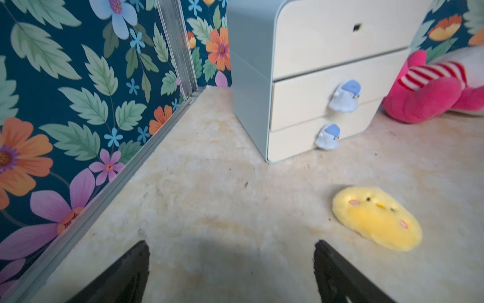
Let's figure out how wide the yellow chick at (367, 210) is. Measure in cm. About 4.5cm
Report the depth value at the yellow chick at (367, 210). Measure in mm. About 154mm
